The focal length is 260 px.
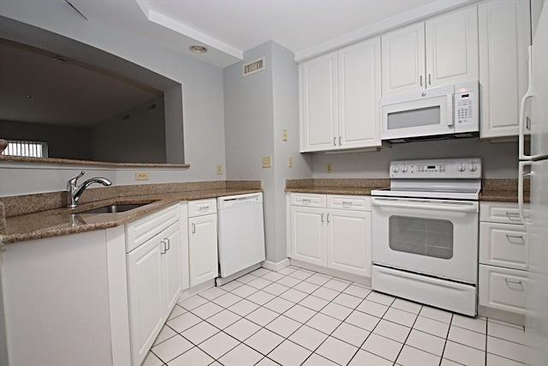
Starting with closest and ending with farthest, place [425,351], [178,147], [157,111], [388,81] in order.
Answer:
[425,351] < [388,81] < [178,147] < [157,111]

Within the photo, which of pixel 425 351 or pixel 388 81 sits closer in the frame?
pixel 425 351

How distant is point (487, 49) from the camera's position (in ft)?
6.50

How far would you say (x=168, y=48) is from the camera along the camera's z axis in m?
2.71

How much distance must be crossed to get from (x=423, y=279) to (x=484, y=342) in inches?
20.0

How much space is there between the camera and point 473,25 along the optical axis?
2.04 meters

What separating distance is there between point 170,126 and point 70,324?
7.53 feet

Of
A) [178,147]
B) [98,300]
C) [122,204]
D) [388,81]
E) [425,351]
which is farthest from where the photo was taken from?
[178,147]

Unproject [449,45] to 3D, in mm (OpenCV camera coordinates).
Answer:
(1462, -1144, 2143)

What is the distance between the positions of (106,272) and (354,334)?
60.0 inches

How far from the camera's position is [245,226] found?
2.67 m

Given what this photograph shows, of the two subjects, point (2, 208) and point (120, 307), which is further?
point (120, 307)

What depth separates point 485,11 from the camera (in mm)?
1988

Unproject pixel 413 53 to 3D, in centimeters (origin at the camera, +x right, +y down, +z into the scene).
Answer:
(126, -116, 231)

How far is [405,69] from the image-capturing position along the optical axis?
2.36m

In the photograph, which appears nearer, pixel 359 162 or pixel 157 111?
pixel 359 162

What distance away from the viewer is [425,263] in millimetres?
2037

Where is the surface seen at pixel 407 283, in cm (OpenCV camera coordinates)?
(110, 83, 212)

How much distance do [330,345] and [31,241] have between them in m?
1.62

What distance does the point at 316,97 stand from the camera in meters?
2.96

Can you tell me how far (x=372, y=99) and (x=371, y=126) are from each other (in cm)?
26

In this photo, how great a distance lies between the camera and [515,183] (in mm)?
2100

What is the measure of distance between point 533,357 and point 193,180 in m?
2.83
